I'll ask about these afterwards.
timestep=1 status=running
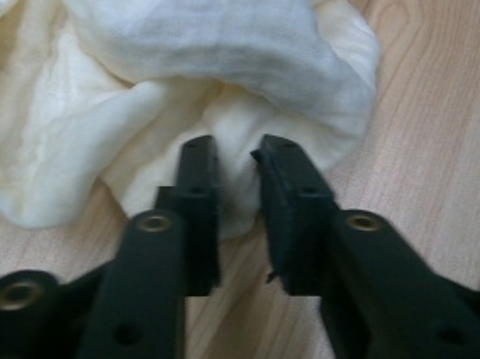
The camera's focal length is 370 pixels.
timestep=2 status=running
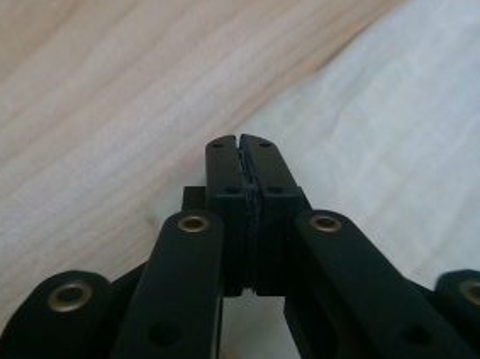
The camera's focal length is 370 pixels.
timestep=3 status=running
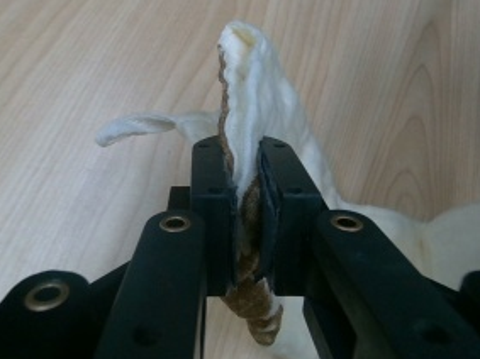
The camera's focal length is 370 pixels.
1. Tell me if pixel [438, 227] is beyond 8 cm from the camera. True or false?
true
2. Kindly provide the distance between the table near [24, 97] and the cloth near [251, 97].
15 cm
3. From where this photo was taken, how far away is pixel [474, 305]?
6 cm
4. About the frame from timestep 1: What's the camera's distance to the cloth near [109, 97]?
10 cm
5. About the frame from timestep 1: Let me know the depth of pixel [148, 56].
9 cm
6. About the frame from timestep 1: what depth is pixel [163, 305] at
6 cm
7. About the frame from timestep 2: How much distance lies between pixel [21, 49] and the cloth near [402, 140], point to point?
13 cm
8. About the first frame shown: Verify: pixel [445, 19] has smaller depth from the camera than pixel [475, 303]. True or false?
false
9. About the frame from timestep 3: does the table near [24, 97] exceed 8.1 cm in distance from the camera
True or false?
true
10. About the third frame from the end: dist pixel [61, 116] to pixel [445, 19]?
13 cm
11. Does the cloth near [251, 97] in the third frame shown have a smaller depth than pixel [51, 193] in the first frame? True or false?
false
